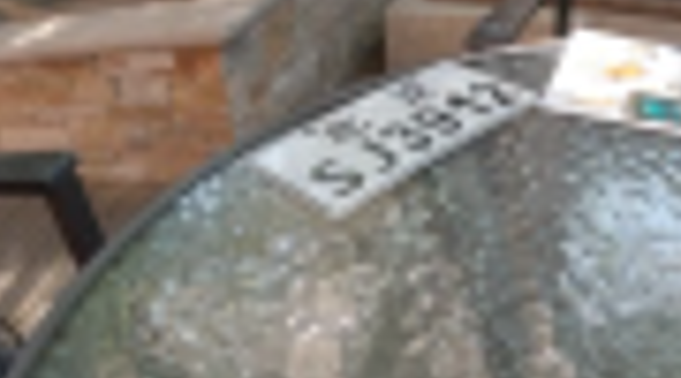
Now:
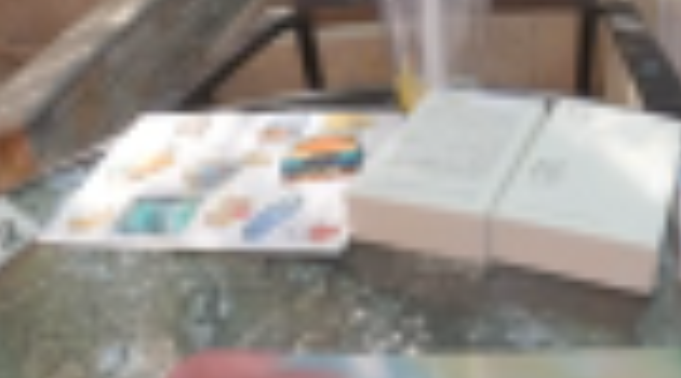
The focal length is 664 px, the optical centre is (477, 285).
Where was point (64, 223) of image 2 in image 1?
[560, 98]
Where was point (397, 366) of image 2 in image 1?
out of view
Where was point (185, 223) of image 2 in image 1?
out of view
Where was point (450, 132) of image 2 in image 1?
out of view
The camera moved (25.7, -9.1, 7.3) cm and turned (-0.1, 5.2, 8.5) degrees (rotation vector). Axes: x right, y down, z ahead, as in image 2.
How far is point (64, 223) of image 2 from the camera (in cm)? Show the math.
In image 1: (560, 98)
Lens distortion: too large to triangulate
Depth by eye ≈ 35.4 cm
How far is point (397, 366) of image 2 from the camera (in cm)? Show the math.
In image 1: out of view, so can't triangulate
Depth by eye ≈ 26.6 cm
